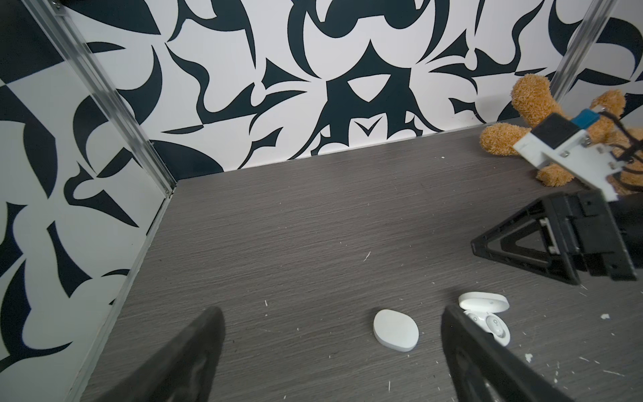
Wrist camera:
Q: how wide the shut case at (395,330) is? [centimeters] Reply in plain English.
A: The physical width of the shut case at (395,330) comes out to 6.0cm.
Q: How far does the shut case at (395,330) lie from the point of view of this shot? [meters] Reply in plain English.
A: Seen from the camera, the shut case at (395,330) lies at a depth of 0.303m.
